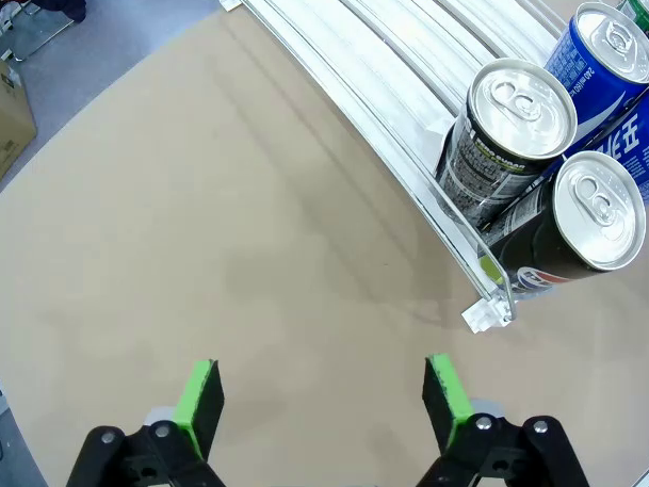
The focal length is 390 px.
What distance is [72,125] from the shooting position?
12.64 inches

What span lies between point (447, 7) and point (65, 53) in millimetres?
2073

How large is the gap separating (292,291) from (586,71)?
22.5 cm

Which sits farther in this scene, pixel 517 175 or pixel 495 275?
pixel 495 275

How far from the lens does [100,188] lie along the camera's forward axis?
0.301 metres

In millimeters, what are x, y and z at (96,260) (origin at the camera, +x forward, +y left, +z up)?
(289, 195, -15)

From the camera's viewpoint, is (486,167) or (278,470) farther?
(278,470)

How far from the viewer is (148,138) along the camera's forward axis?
11.95 inches

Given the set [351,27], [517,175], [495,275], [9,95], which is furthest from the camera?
[9,95]

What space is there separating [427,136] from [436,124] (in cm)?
1.3

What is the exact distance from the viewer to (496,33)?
0.281m

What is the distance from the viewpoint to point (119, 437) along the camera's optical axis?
0.086 metres

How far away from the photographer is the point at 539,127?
0.141 m

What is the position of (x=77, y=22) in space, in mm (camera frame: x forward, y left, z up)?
(1559, 1376, 1230)

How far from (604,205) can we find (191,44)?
35.5 cm

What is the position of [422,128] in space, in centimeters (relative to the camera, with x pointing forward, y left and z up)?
(27.1, -7.3, 8.6)

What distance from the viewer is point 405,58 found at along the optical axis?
285mm

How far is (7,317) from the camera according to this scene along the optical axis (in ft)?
0.958

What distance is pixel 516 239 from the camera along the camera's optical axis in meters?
0.179

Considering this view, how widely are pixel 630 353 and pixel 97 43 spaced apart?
2164 millimetres

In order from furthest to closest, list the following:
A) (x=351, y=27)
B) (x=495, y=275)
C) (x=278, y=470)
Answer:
(x=351, y=27) → (x=278, y=470) → (x=495, y=275)

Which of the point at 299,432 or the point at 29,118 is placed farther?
the point at 29,118

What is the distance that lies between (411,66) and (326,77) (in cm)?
7.0
